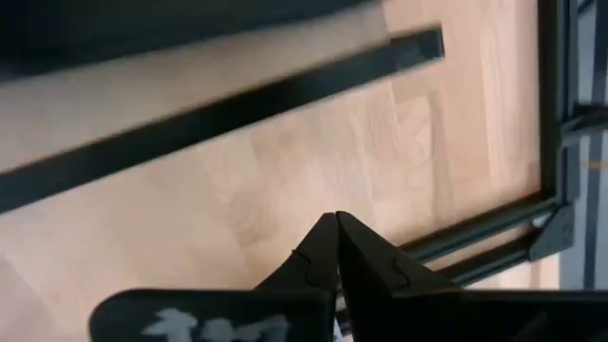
Of the tabletop @ (284, 190) and the spot at (207, 74), the one farther from the camera is the tabletop @ (284, 190).
Of the spot at (380, 129) and the spot at (90, 34), the one farther from the camera is the spot at (380, 129).
The depth of the spot at (332, 105) is 29 centimeters.
The camera is separated from the spot at (24, 61) by 23 centimeters.
In camera coordinates, the spot at (316, 189) has a depth of 31 centimeters.
